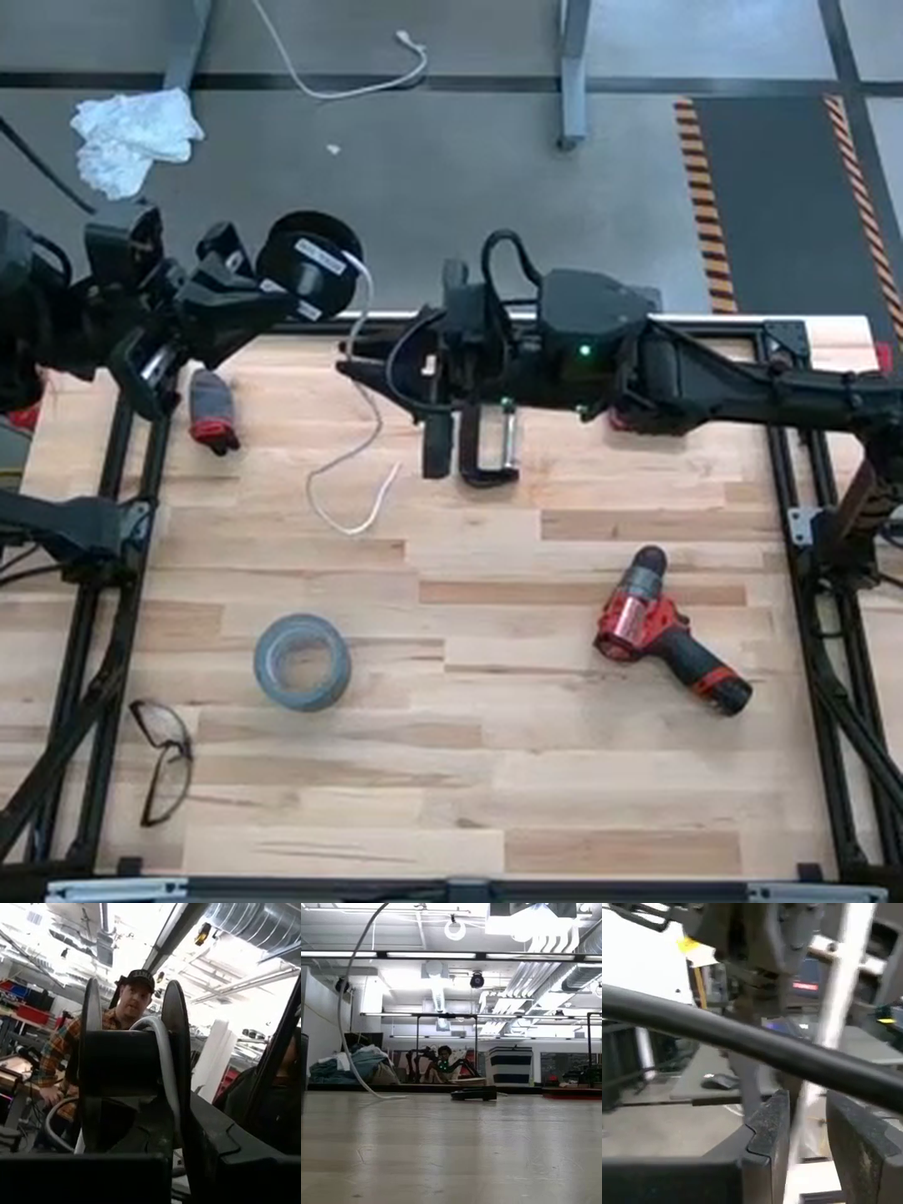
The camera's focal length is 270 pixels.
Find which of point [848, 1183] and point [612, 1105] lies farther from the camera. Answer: point [612, 1105]
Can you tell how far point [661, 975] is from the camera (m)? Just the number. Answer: 2.8
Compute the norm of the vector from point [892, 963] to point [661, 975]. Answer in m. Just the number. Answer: 2.9
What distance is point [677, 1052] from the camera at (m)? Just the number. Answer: 3.6
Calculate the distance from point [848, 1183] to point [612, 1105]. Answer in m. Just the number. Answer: 3.0
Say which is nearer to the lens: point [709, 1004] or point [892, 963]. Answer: point [892, 963]
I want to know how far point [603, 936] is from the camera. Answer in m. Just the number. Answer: 2.3
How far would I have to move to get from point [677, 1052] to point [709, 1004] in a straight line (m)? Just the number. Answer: 0.8
